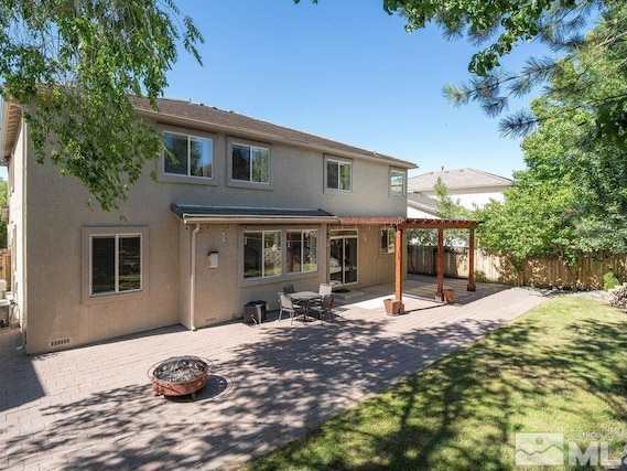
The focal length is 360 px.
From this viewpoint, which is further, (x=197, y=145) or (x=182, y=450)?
(x=197, y=145)

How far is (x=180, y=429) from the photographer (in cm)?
551

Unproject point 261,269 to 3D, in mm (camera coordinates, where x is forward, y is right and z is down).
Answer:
(12530, -1846, 1206)

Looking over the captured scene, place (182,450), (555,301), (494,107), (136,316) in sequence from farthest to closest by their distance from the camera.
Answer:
(555,301)
(136,316)
(494,107)
(182,450)

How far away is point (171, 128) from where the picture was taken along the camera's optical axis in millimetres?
10740

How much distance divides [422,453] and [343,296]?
10.9 metres

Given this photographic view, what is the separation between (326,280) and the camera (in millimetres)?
15190

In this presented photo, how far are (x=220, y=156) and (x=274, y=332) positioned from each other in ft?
19.9

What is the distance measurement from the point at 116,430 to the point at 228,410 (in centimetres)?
173

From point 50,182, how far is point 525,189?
2106cm

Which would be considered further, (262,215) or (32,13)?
(262,215)

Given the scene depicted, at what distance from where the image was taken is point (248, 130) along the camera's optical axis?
12.2 metres

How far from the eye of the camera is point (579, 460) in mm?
4835

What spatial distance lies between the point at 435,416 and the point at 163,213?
890 centimetres

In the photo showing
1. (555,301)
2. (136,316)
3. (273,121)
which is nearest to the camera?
(136,316)

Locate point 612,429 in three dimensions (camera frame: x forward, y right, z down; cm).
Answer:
(553, 446, 291)

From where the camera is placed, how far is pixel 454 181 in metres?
34.5

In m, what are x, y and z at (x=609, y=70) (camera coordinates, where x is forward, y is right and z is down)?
(5.72, 4.58, -2.56)

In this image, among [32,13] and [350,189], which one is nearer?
[32,13]

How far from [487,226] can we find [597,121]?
59.0ft

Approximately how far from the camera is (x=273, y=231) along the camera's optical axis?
12765 millimetres

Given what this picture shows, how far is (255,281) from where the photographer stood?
1226 centimetres

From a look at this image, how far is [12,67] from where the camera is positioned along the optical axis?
575 centimetres
